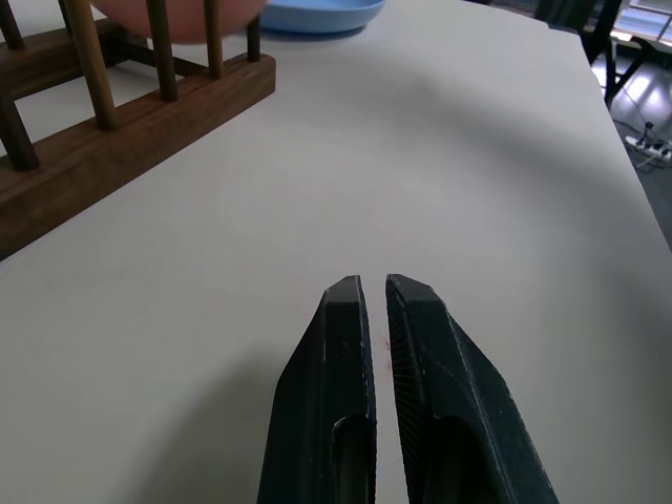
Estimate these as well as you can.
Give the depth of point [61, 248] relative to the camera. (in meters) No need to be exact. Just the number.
0.14
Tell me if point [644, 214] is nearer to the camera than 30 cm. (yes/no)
yes
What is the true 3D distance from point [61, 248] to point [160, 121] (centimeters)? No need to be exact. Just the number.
7
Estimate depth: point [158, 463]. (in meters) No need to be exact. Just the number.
0.10
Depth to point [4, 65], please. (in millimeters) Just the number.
205
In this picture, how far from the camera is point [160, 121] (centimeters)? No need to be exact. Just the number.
18
